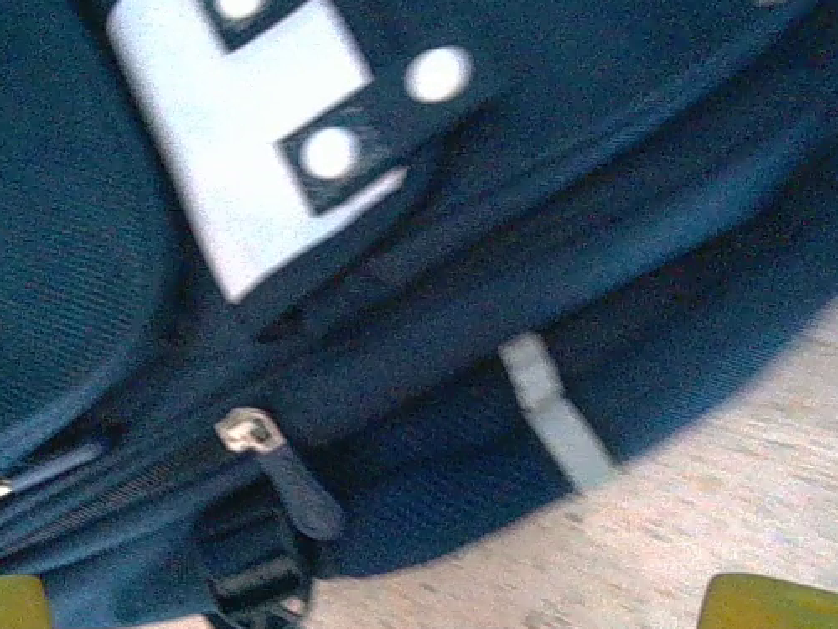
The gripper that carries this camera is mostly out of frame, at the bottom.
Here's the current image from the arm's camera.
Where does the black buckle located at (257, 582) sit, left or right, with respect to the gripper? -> left
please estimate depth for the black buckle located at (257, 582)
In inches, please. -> 7.2
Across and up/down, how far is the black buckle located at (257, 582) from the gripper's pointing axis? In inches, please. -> left 1.2 / down 2.5
